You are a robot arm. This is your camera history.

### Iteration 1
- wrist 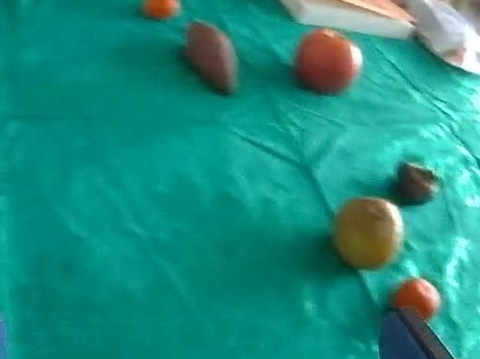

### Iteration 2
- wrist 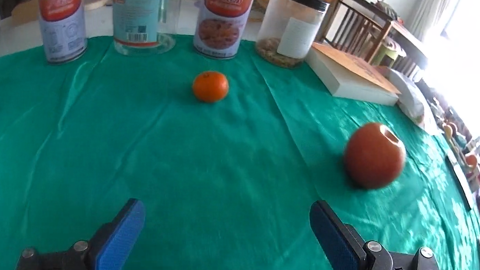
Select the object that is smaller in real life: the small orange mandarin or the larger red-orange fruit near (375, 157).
The small orange mandarin
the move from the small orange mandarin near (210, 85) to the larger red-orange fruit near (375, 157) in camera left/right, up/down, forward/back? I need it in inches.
Right: 5.8 inches, then down: 2.6 inches, then back: 1.5 inches
